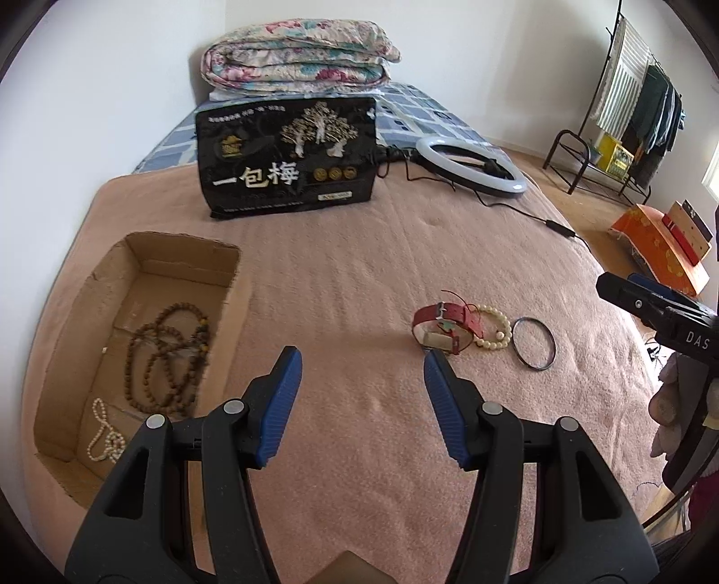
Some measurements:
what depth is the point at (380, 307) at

28.3 cm.

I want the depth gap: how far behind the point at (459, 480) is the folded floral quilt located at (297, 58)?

About 56.1 cm further away.

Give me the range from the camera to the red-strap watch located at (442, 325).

Roughly 24.1 cm.

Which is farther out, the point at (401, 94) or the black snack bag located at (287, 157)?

The point at (401, 94) sits farther back.

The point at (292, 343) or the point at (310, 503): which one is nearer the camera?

I'd say the point at (310, 503).

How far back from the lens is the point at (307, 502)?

Looks like 15.9 cm.

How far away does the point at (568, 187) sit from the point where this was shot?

Maybe 146.5 cm.

